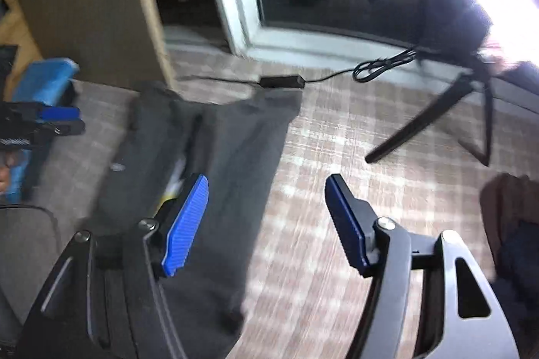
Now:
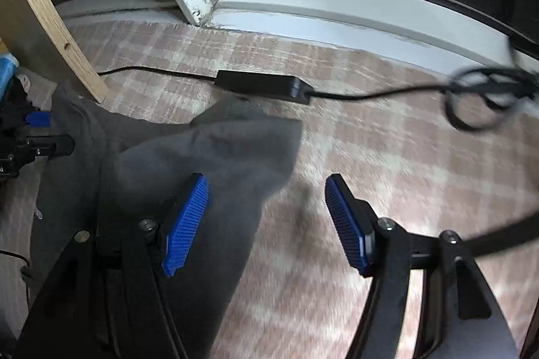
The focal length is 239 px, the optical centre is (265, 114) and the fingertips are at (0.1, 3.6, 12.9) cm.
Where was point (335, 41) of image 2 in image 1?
[315, 65]
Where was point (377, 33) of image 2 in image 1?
[337, 60]
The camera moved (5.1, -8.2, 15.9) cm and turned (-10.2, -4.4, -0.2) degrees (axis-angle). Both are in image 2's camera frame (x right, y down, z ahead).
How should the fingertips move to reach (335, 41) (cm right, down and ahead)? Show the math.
In image 1: (315, 65)
Lens distortion: too large to triangulate
Depth ≈ 19.1 cm
Right of the camera ≈ 6.0 cm
Down from the camera ≈ -6.3 cm
Offset = (right, down, depth) - fingertips = (6.0, -6.3, 19.1) - (0.1, 3.6, 12.9) = (5.9, -9.9, 6.2) cm
Would closing now pinch that exact spot? no
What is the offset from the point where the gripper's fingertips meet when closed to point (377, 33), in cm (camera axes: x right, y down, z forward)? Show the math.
In image 1: (337, 60)
Lens distortion: too large to triangulate
Depth ≈ 18.3 cm
Right of the camera ≈ 9.8 cm
Down from the camera ≈ -7.1 cm
Offset = (right, down, depth) - fingertips = (9.8, -7.1, 18.3) - (0.1, 3.6, 12.9) = (9.7, -10.7, 5.4) cm
Would closing now pinch that exact spot? no
